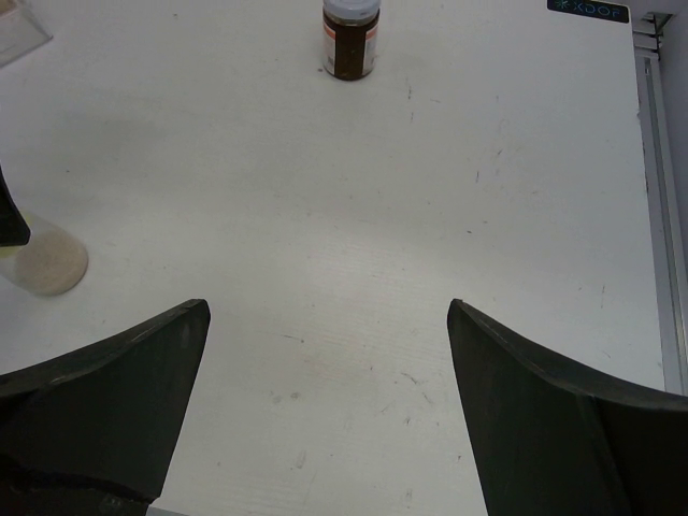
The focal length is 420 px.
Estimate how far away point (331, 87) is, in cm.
49.8
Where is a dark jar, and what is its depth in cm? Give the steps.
Pixel: (349, 20)
Opposite edges: (325, 40), (375, 40)
Size in pixels = 375 - 325 = 50 px
Physical size ≈ 5.6 cm
Distance = focal length · physical size / size in pixels = 420 · 5.6 / 50 = 47.0 cm
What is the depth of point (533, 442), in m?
0.085
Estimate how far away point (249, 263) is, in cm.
41.2
